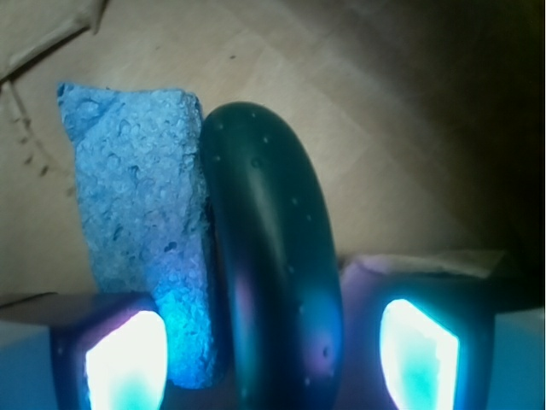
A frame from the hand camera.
Euclidean distance the point at (224, 61) to the light blue rectangular sponge at (141, 222) (millimetres):
61
deeper of the point at (489, 61) and the light blue rectangular sponge at (141, 222):
point at (489, 61)
farther one between the point at (95, 144) and the point at (456, 161):
point at (456, 161)
